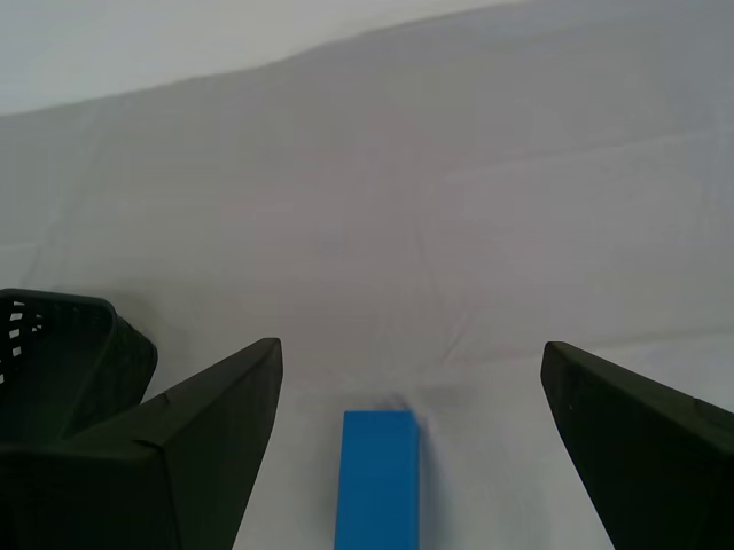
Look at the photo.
Input: The spot at (670, 432) is how far from the camera? Tell me briefly.
Output: Depth: 65 millimetres.
Input: What distance separates the spot at (453, 507) from the camera? Tell me briefly.
Output: 257 millimetres.
Input: Is distance camera to the spot at (344, 307) smaller than 700 millimetres? Answer yes or no.
Output: Yes.
Input: camera to the spot at (301, 331) distance pls
Tell me briefly.
Output: 331 millimetres from the camera.
Input: Which object has the greater depth, the spot at (444, 279) or the spot at (118, 132)? Tell me briefly.
Output: That's the spot at (118, 132).
Input: What's the camera's distance to the spot at (453, 375)? Tell me briefly.
Output: 294 millimetres from the camera.
Input: how far is the spot at (118, 132) from the spot at (453, 375) in real life
Tell me briefly.
Output: approx 452 millimetres
